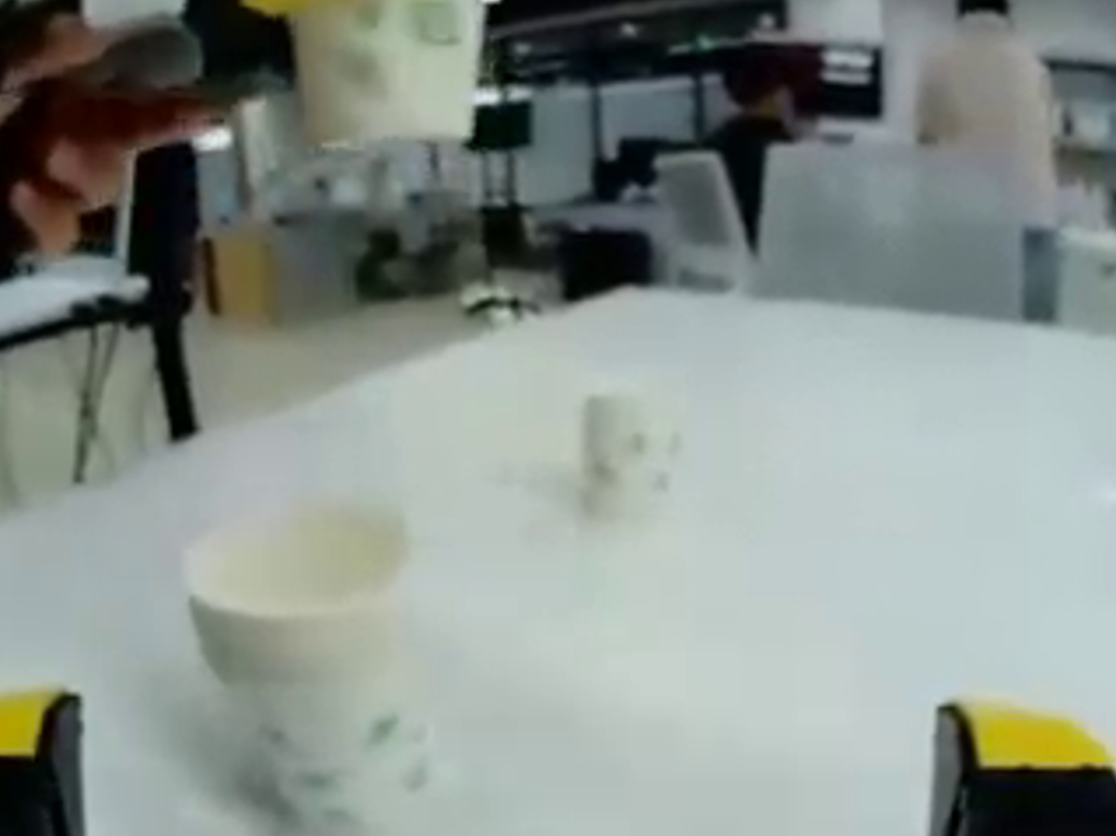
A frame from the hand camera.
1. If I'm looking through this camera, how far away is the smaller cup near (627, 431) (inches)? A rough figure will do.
17 in
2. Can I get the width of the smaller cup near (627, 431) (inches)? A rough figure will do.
2 in
